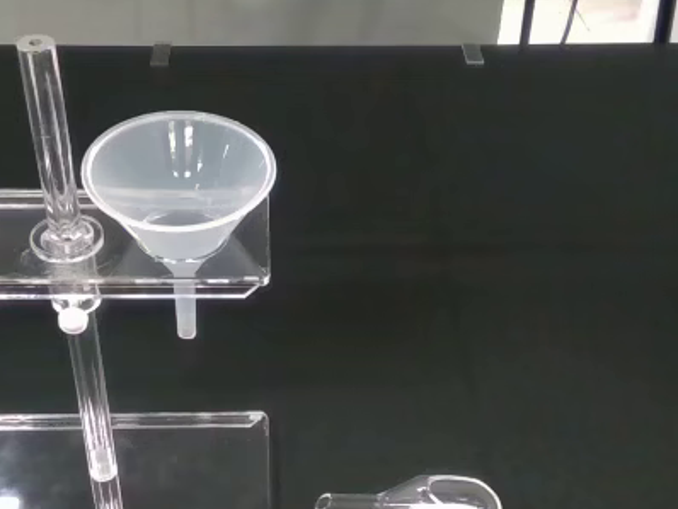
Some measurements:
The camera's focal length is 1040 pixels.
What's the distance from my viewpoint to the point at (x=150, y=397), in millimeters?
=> 672 millimeters
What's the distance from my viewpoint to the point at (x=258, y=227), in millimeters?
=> 501 millimeters
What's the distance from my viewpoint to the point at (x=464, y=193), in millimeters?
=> 867 millimeters
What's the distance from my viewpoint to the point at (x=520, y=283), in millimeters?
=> 781 millimeters
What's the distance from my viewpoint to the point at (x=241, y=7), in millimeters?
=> 1226 millimeters
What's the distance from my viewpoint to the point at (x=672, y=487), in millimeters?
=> 637 millimeters
